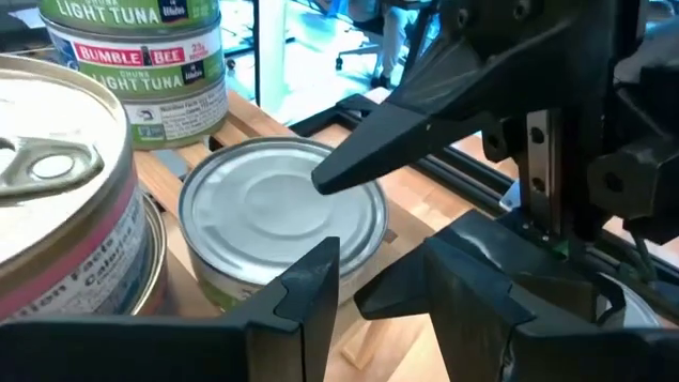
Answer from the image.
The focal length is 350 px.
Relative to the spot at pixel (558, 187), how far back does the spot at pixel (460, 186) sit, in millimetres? Around 352 mm, I think.
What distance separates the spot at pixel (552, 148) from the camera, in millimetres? 121 mm.
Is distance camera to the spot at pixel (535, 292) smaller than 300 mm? yes
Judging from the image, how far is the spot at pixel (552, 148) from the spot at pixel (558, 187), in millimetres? It comes to 16 mm.
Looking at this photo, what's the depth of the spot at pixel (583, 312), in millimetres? About 121 mm.
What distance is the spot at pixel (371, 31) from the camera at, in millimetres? 2093 mm or so.
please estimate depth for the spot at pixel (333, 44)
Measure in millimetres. Roughly 2713 mm from the viewpoint.
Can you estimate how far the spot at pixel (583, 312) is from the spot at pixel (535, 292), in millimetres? Roughly 21 mm.
